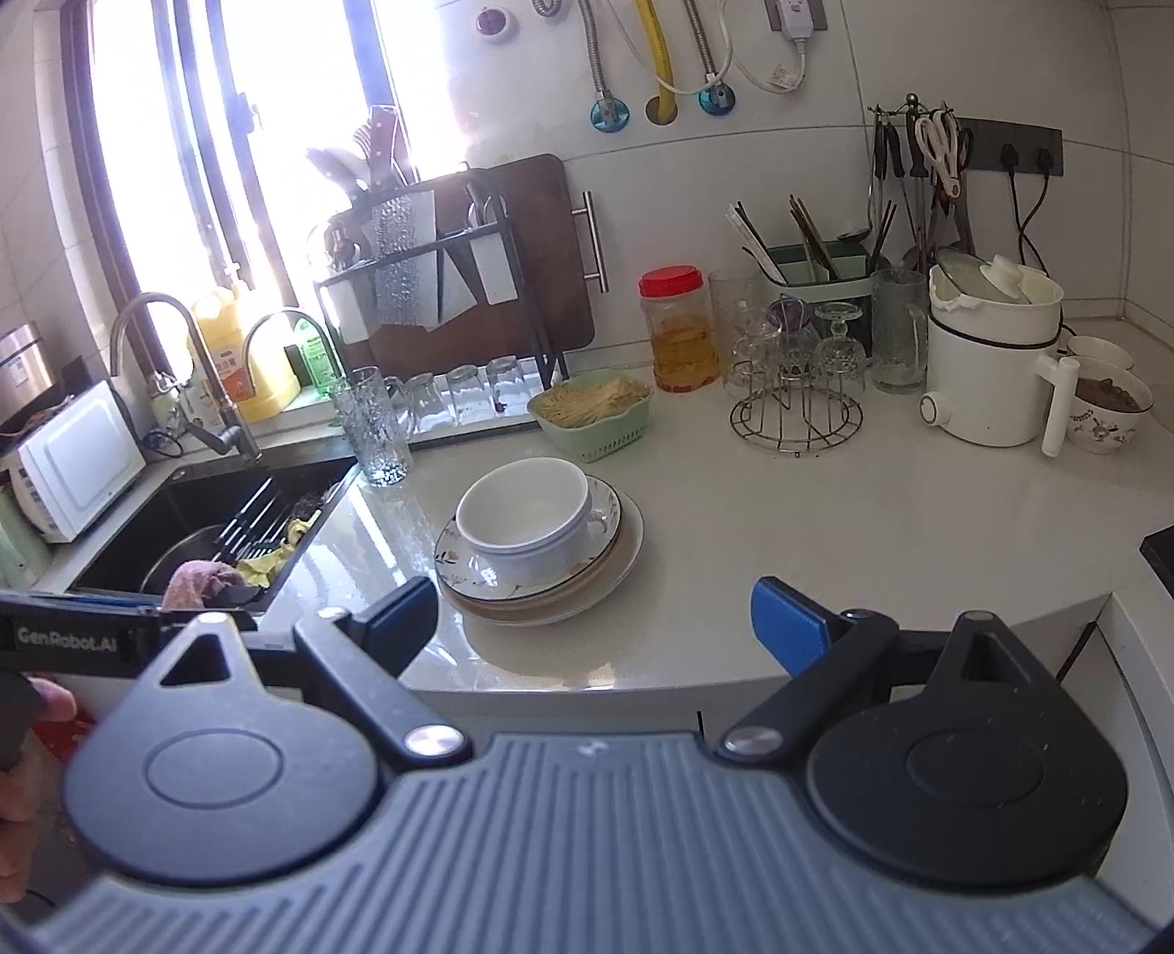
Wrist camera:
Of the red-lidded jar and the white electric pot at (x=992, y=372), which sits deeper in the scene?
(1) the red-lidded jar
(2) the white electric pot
1
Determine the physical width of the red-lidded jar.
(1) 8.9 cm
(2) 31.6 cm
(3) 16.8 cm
1
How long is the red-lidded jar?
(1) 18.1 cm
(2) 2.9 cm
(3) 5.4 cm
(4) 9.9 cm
1
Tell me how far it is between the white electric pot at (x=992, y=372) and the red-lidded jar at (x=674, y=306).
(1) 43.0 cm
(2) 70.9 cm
1
